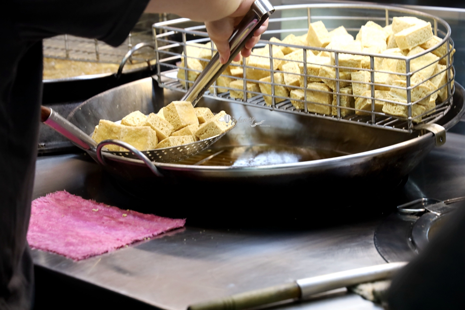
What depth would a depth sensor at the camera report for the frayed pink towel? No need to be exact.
Approximately 4 feet

